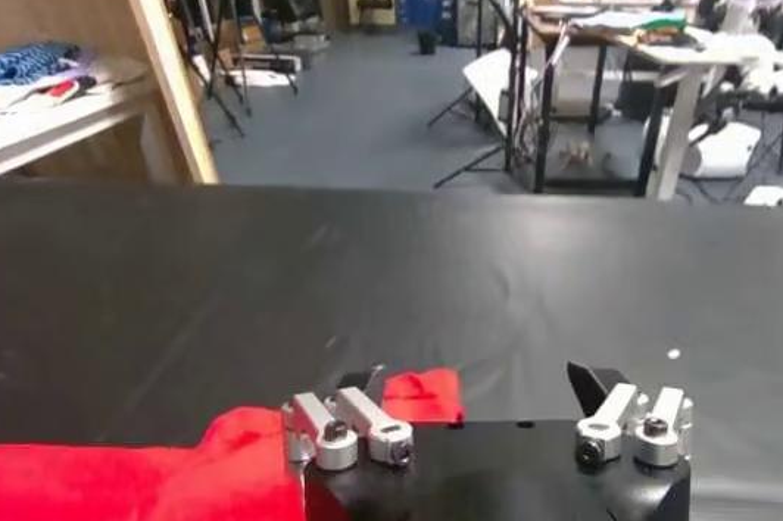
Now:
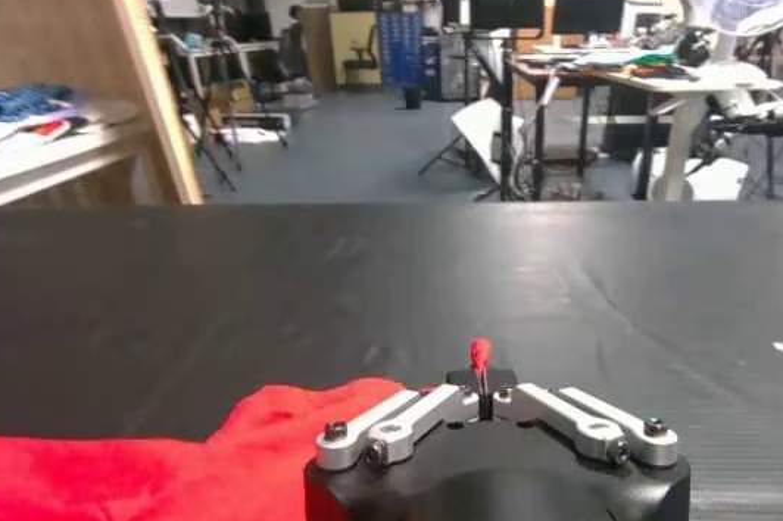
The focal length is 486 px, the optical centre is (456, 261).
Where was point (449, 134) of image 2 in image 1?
[461, 85]
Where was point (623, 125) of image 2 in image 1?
[638, 83]
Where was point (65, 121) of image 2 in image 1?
[75, 81]
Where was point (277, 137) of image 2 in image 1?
[287, 81]
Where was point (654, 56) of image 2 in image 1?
[665, 21]
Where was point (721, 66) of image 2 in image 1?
[731, 36]
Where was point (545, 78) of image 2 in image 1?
[555, 36]
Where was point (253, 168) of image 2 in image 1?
[263, 113]
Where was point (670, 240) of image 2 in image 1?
[616, 244]
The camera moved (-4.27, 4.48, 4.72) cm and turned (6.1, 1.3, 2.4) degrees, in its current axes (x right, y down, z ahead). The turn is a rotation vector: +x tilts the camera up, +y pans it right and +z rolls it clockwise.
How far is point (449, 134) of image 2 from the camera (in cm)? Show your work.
Match in image 1: (461, 85)
Lens distortion: small
With the camera's turn undone = (461, 85) rotated by (-6.1, -1.3, -2.4) degrees = (444, 142)
Parallax in y = 142 − 134 = 8 px, too small to triangulate
Depth by eye ≈ 431.9 cm
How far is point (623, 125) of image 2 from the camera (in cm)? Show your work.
Match in image 1: (638, 83)
Lens distortion: small
With the camera's turn undone = (638, 83) rotated by (-6.1, -1.3, -2.4) degrees = (614, 134)
Parallax in x = 614 − 623 = -9 px, too small to triangulate
Depth by eye ≈ 350.5 cm
